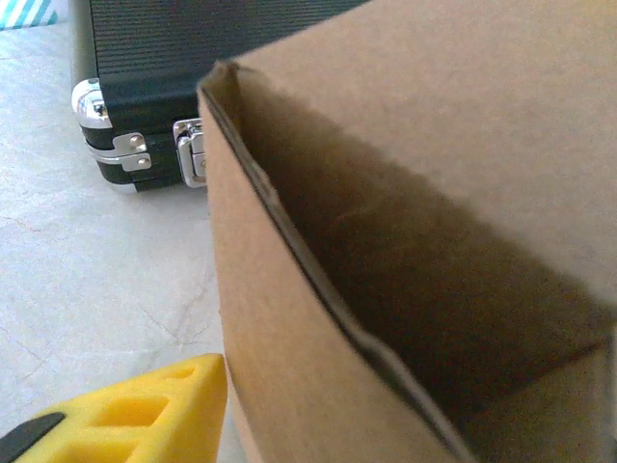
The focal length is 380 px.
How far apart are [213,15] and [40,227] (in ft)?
0.47

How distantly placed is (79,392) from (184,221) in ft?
0.30

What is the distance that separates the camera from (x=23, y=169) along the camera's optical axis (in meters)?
0.21

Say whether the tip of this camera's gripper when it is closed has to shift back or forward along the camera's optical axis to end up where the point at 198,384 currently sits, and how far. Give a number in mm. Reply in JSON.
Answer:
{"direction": "back", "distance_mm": 19}

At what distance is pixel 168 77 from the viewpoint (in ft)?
0.55

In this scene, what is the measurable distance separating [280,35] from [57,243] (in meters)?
0.16

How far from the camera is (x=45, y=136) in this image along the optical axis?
23.2 cm

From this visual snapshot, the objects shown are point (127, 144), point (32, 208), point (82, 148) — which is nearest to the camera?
point (127, 144)

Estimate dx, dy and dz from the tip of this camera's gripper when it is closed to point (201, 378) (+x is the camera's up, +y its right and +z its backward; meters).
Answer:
(0.006, -0.021, 0.016)

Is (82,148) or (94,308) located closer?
(94,308)

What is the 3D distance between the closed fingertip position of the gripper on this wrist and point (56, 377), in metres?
0.12

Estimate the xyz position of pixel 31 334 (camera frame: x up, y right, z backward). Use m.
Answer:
(-0.043, -0.116, -0.159)

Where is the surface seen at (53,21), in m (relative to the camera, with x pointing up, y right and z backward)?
(0.177, -0.209, -0.314)

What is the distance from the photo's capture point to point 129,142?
17.4 centimetres

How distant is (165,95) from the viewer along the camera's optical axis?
0.17 metres

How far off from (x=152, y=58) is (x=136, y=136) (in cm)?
3.8

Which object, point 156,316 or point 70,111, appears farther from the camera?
point 70,111

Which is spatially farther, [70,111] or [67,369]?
[70,111]

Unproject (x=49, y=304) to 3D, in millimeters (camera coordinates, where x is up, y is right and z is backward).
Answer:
(-32, -114, -168)

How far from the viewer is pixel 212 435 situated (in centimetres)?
8.1

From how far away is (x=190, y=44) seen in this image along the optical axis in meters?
0.19

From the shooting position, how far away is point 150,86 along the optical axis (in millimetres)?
166

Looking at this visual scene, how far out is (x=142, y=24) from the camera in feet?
0.64

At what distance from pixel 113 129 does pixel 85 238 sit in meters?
0.06

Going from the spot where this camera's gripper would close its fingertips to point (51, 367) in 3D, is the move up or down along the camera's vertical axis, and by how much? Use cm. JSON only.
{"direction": "down", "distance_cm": 2.0}

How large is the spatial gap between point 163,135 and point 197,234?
52 mm

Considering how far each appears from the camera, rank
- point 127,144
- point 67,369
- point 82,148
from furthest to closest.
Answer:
point 82,148 > point 127,144 > point 67,369
